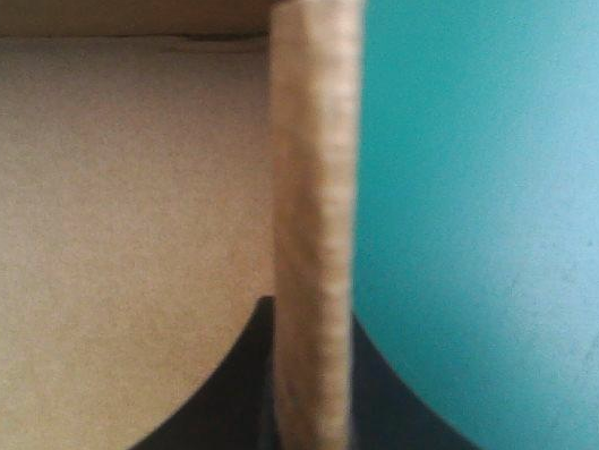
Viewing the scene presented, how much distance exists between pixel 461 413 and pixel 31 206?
0.236m

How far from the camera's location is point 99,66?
185 mm

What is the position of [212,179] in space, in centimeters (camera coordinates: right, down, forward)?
(-3.0, -1.5, 19.0)

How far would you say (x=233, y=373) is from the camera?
0.288 feet

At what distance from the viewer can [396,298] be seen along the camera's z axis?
1.107 ft

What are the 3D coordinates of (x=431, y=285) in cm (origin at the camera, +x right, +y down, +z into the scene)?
(7.7, 3.5, 33.1)

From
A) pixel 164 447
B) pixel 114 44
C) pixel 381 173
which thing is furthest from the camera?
pixel 381 173

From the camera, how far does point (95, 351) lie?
0.204 m

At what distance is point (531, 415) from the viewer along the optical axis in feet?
0.963

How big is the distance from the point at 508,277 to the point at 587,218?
2.05 inches

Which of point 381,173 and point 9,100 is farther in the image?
point 381,173

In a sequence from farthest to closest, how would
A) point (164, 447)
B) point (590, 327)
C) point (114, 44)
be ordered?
point (590, 327)
point (114, 44)
point (164, 447)

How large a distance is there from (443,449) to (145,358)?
0.153 meters

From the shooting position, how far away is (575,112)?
1.067ft

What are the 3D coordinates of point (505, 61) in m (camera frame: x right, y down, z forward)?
(0.130, -0.103, 0.351)

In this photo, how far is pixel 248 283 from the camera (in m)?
0.195

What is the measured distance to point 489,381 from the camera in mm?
306

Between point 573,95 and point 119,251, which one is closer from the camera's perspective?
point 119,251

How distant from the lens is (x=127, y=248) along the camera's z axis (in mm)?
197

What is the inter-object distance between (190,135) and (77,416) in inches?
4.34

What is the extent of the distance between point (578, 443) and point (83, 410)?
22.9cm

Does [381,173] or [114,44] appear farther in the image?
[381,173]

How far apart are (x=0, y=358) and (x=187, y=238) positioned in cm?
8.4
